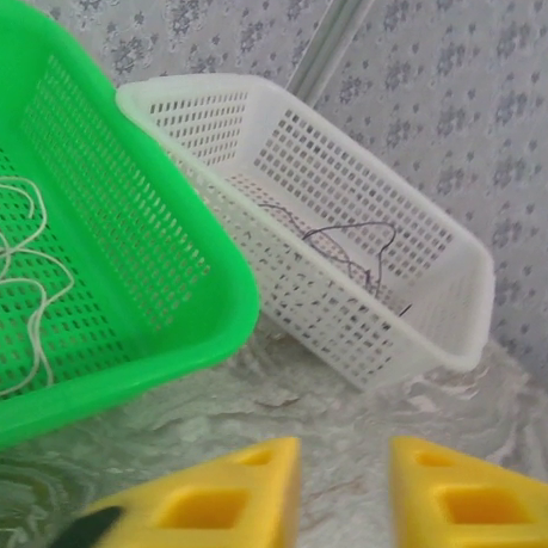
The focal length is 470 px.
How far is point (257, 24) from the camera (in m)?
0.657
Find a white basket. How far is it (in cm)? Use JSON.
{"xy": [281, 177], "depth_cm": 57.1}
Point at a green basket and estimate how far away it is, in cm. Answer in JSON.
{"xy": [161, 303], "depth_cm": 32.1}
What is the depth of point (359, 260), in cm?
56.5
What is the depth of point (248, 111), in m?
0.536
